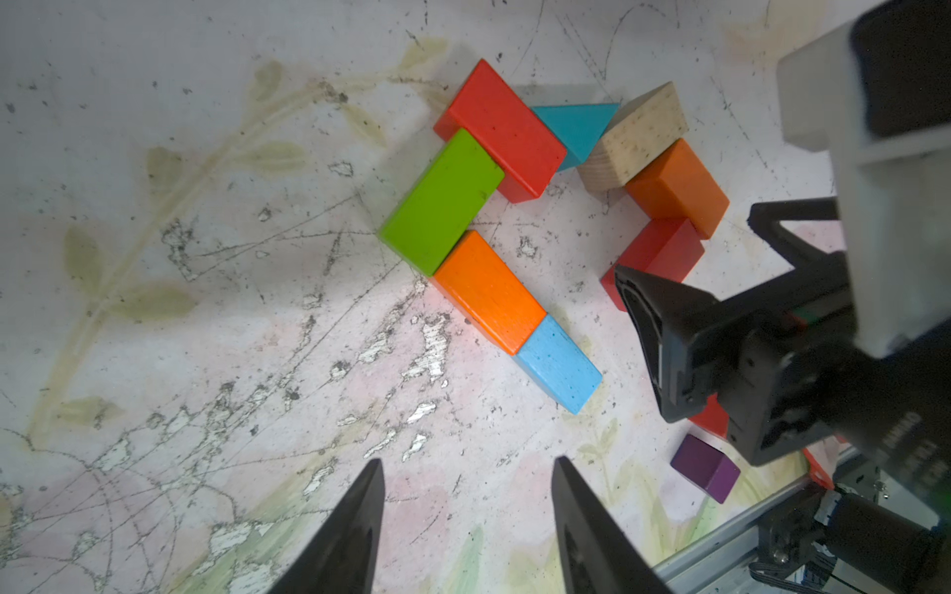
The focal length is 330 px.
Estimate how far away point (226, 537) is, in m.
0.164
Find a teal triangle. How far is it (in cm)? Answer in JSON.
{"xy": [577, 126], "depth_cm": 17.2}
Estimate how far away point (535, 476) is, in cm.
22.6
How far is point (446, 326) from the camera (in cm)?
19.2
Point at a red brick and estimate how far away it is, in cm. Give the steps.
Position in the image: (496, 129)
Edge pixels: (457, 94), (550, 179)
Size in the image = sqrt((550 - 457)^2 + (179 - 94)^2) = 126 px
Physical size: about 5.8 cm
Distance from the camera = focal length * physical size / size in the image = 330 * 5.8 / 126 = 15.2 cm
